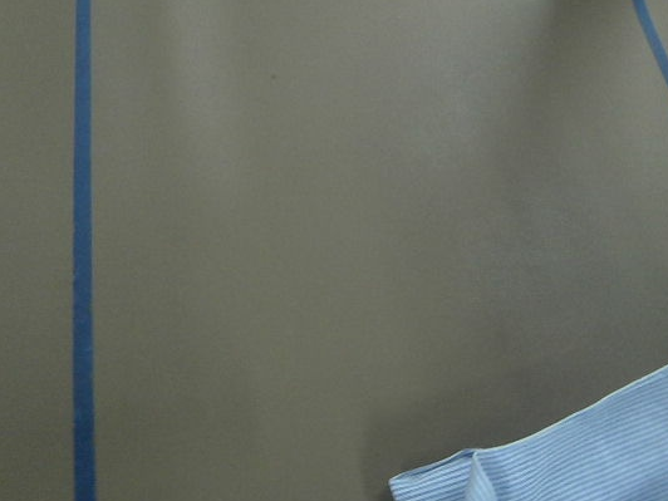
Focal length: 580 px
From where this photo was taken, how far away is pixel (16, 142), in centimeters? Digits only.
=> 34.5
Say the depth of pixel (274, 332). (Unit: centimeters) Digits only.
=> 31.2
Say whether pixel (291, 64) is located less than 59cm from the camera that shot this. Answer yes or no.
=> yes
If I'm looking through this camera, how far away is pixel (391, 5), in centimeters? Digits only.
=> 42.7
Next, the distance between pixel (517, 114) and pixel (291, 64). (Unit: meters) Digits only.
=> 0.153
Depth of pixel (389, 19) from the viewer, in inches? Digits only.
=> 16.6
